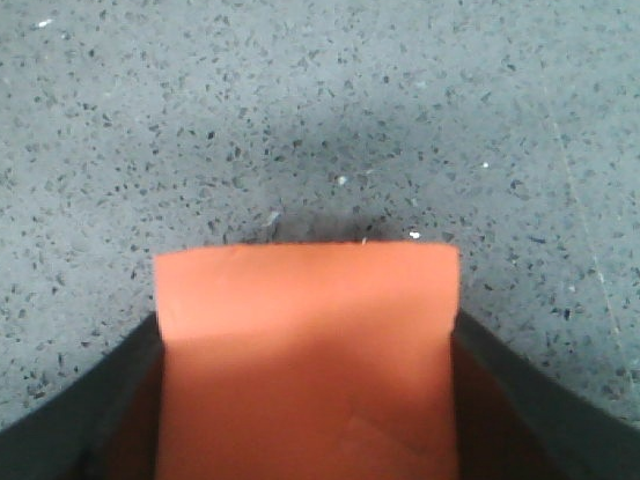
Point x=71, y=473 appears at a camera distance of 6.8 cm.
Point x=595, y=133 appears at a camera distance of 18.3 cm.
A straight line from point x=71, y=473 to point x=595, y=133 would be 17.5 cm long.
